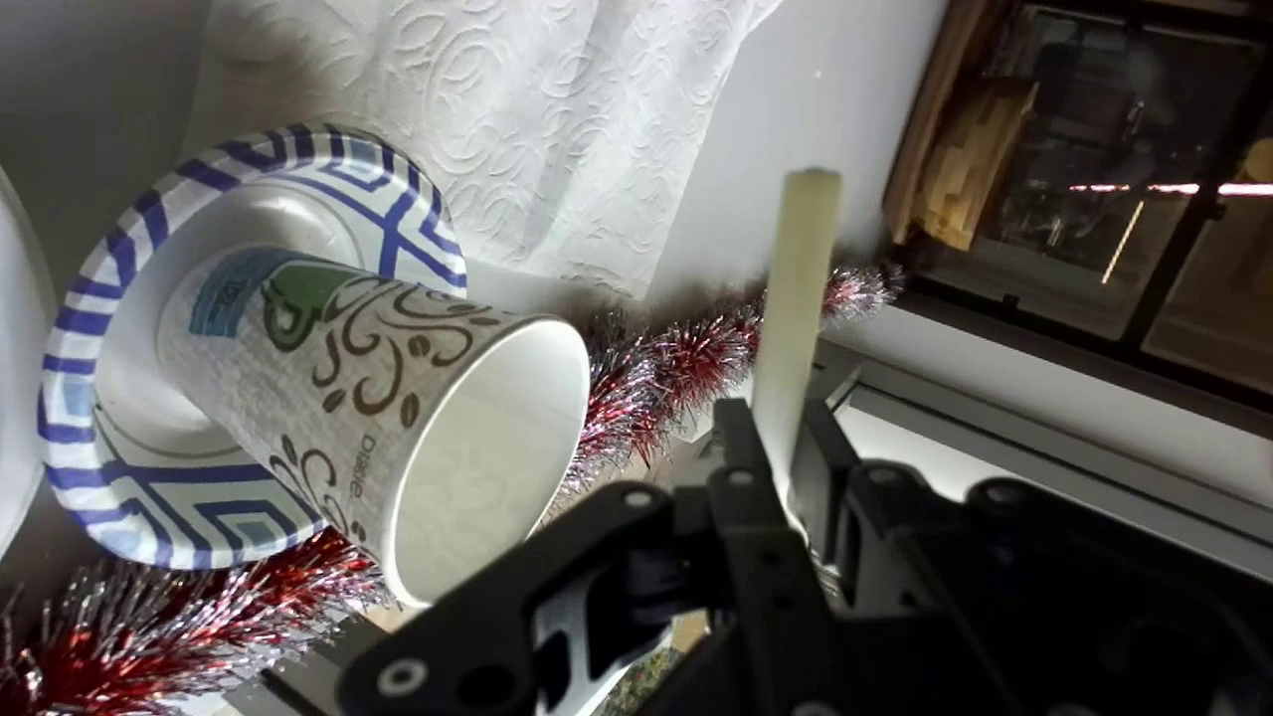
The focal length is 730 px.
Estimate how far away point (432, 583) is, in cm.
19.0
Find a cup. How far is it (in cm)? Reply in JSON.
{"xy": [400, 394], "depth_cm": 18.0}
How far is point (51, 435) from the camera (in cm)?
16.7
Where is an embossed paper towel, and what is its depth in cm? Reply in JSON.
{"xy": [545, 97], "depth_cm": 33.9}
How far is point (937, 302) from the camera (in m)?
2.04
